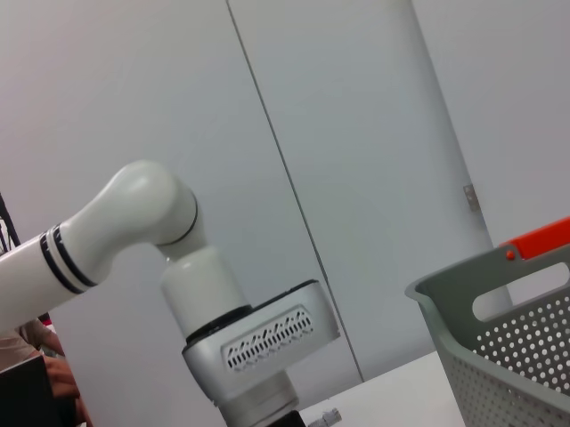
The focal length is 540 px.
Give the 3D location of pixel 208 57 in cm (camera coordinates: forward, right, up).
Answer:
(78.1, -11.7, 22.9)

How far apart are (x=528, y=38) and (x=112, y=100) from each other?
558 mm

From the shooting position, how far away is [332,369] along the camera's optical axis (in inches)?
33.24

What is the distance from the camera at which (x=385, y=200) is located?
0.84 m

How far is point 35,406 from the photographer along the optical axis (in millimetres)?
645

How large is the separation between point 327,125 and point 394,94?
11.5 cm

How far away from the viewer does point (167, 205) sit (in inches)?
16.81

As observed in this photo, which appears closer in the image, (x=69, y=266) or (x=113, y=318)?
(x=69, y=266)

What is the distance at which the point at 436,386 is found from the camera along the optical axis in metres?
0.73

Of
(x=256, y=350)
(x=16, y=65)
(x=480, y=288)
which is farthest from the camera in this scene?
(x=16, y=65)

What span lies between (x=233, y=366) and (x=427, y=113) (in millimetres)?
567

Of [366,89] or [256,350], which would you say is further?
[366,89]

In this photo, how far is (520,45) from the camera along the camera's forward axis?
0.68 meters

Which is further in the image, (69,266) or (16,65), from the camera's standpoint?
(16,65)

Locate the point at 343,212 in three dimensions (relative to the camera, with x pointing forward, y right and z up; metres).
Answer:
(0.835, 0.082, 0.006)

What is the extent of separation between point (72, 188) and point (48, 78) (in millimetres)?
155

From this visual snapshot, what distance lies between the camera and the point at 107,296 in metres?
0.79

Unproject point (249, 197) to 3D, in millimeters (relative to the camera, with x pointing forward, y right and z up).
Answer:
(812, -61, 28)

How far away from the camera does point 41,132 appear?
0.77m

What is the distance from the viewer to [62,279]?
17.07 inches

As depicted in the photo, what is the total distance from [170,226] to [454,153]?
0.56 m

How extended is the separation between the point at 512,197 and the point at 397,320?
0.26 metres

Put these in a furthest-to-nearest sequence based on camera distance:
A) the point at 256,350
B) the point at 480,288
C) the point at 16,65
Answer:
1. the point at 16,65
2. the point at 480,288
3. the point at 256,350
